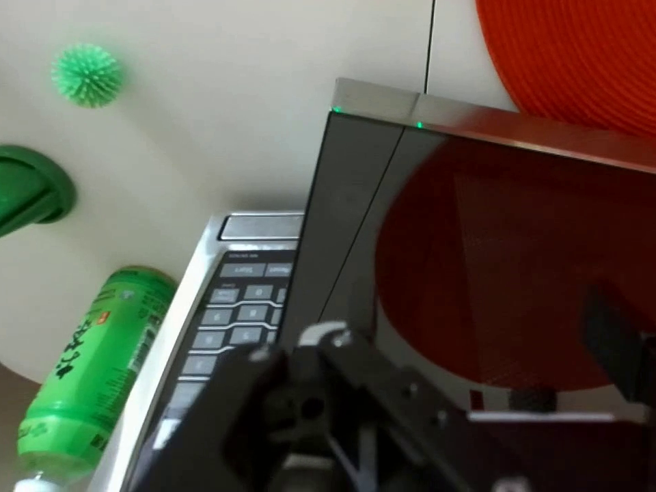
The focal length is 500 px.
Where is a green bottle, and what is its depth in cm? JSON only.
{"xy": [72, 414], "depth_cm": 34.8}
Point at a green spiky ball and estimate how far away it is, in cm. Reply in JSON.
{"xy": [87, 70], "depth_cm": 30.9}
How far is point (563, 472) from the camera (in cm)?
8.3
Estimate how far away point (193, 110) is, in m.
0.353
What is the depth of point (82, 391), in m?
0.361
